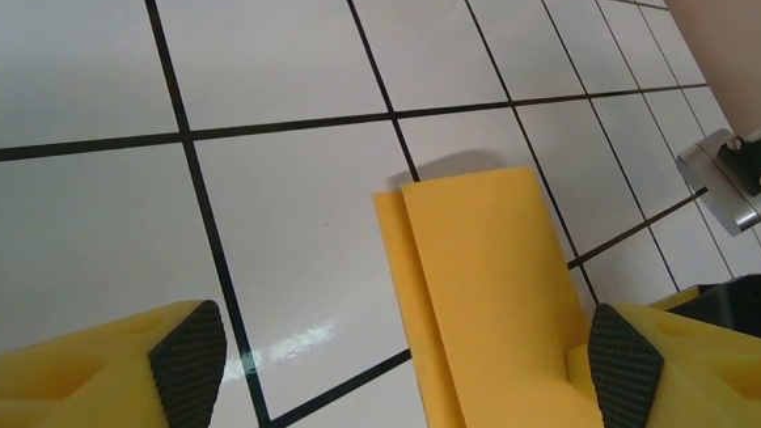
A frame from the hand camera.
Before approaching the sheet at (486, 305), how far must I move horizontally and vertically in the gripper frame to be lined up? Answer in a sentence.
It's 35 millimetres to the right and 91 millimetres down.
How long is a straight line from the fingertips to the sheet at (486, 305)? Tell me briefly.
approx 139 millimetres
